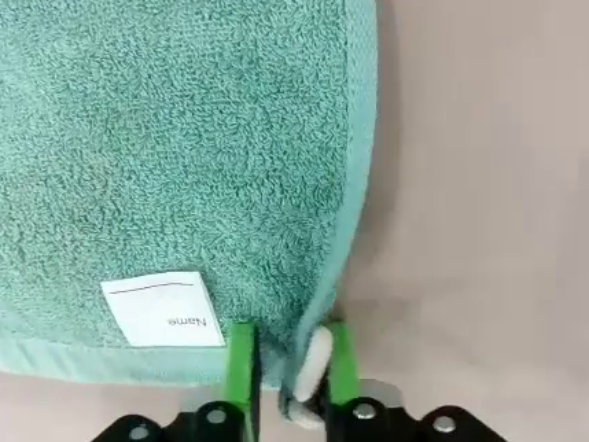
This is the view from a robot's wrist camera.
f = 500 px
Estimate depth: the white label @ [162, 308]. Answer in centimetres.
15.6 cm
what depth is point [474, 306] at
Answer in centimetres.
14.8 cm
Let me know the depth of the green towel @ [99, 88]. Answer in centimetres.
13.3 cm
